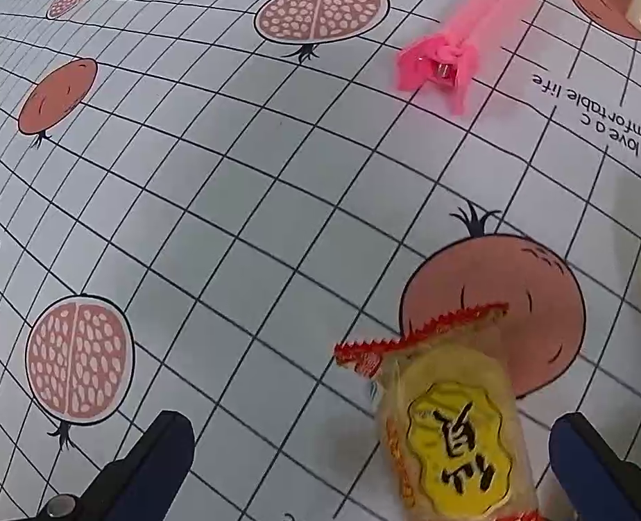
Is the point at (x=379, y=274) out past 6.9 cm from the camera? Yes.
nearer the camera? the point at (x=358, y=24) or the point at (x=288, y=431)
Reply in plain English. The point at (x=288, y=431) sits closer.
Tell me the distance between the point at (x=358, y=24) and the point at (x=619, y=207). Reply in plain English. Around 15.5 cm, point to point.
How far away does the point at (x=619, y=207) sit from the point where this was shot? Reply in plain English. Around 14.5 cm.
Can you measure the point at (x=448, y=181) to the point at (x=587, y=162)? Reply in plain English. My estimate is 6.5 cm.
